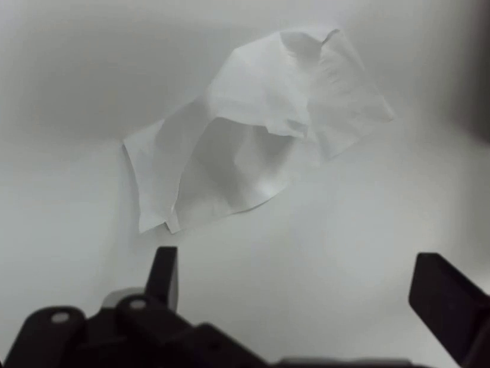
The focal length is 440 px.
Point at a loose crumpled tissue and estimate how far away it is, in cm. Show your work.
Pixel: (260, 89)
Opposite edges: (137, 199), (357, 56)
Size in the image = sqrt((357 - 137)^2 + (199 - 56)^2) = 262 px
Physical size: about 21.6 cm
Depth = focal length * physical size / size in the image = 440 * 21.6 / 262 = 36.3 cm
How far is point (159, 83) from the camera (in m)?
0.353
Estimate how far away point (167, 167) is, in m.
0.380
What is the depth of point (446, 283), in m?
0.137
